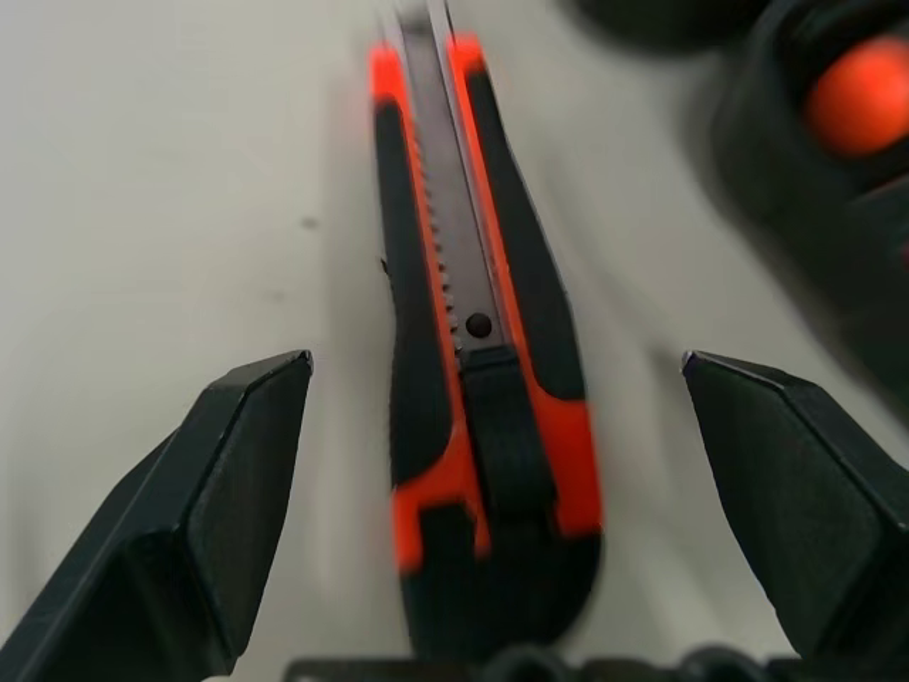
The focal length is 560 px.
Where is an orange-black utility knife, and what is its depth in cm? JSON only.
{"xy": [497, 503], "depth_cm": 9.4}
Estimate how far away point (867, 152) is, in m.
0.115
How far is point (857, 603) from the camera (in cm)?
6.2
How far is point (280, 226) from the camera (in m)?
0.126
